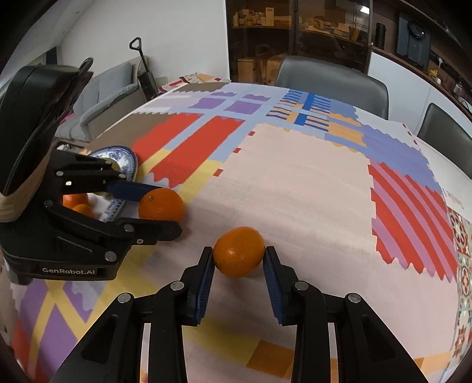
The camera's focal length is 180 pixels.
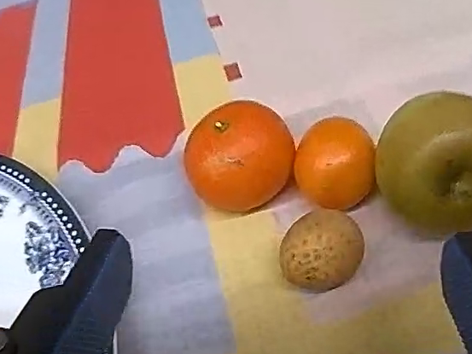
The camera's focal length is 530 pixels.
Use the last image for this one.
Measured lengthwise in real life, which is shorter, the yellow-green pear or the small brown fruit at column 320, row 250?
The small brown fruit.
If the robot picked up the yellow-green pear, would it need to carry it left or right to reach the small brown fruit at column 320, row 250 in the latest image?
Left.
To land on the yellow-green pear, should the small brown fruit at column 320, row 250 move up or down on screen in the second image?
Up.
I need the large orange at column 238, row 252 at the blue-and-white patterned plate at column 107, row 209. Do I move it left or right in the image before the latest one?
Left.
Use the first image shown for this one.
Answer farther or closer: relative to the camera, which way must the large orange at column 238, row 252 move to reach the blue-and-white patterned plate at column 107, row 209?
Farther.
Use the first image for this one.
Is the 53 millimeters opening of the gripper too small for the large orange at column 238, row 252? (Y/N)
N.
